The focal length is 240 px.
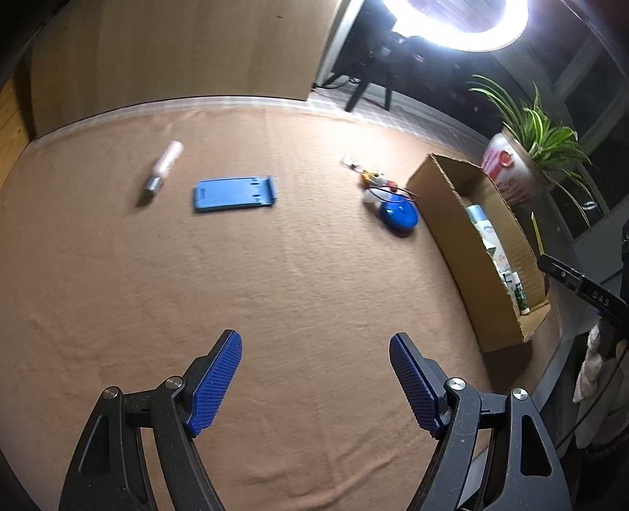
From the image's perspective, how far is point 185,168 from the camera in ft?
0.71

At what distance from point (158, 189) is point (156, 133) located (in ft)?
0.37

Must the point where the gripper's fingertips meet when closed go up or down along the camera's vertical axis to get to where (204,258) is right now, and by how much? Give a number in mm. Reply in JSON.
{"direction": "up", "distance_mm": 43}

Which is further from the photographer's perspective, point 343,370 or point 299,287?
point 299,287

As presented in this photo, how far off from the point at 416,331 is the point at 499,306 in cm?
10.3

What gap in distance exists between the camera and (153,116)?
239mm

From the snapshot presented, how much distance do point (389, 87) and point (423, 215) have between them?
0.33 metres

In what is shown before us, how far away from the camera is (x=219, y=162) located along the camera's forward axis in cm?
23.4

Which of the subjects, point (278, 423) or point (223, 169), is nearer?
point (278, 423)

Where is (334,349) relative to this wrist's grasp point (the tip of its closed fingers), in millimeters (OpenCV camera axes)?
(15, 31, 56)

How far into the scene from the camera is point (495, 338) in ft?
0.70

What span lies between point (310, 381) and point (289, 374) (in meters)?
0.02

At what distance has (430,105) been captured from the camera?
1.794 ft

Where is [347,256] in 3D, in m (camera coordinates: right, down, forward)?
(0.030, -0.011, 0.231)

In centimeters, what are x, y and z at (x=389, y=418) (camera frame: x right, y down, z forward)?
(6.3, 12.9, 17.2)

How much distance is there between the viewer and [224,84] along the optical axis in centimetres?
28.8

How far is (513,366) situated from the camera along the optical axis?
0.24m

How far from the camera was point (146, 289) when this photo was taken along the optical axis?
158mm

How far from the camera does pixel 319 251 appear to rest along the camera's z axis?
22.3 cm

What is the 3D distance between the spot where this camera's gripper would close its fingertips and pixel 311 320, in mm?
62

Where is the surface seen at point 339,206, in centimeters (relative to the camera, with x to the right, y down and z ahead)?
(2.4, -6.6, 25.6)

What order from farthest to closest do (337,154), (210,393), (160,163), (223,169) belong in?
(337,154) → (223,169) → (160,163) → (210,393)

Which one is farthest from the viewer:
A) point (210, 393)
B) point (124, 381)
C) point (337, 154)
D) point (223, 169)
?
point (337, 154)

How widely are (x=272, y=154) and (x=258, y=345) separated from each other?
0.21 meters

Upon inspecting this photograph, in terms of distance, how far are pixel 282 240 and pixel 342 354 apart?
112mm

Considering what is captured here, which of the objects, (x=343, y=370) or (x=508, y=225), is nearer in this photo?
(x=343, y=370)

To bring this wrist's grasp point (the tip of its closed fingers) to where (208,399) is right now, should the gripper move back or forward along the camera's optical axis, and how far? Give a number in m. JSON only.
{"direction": "back", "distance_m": 0.060}
